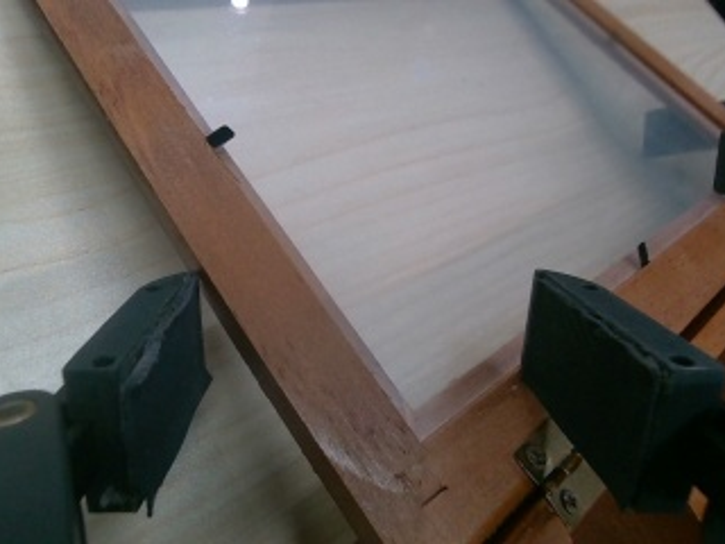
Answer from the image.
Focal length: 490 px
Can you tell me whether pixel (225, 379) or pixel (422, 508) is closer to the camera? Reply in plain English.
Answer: Between pixel (225, 379) and pixel (422, 508), the one closer to the camera is pixel (422, 508).
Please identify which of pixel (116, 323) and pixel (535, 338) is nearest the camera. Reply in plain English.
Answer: Measured from the camera, the closer of pixel (116, 323) and pixel (535, 338) is pixel (116, 323).
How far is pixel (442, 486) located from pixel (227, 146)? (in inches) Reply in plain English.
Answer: Measured in 3D, the distance from pixel (442, 486) to pixel (227, 146) is 4.5 inches.
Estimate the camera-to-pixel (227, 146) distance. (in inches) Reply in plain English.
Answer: The z-distance from the camera to pixel (227, 146) is 5.9 inches.
